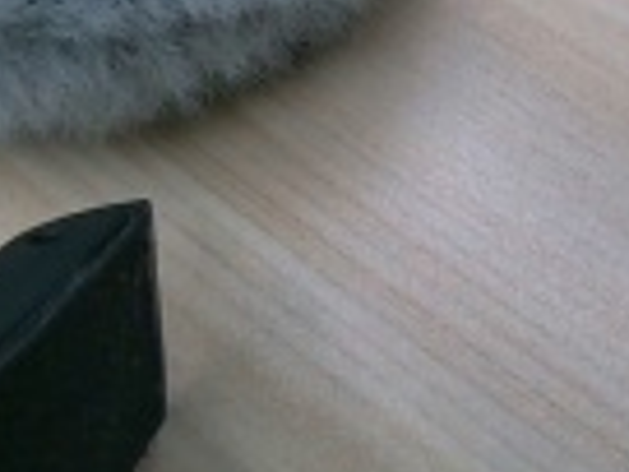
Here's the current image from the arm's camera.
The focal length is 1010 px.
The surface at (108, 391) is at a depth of 3.2 in.
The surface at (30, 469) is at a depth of 2.8 in.
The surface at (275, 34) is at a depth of 4.6 in.
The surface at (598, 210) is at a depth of 4.3 in.
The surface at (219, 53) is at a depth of 4.5 in.
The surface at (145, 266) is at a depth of 3.4 in.
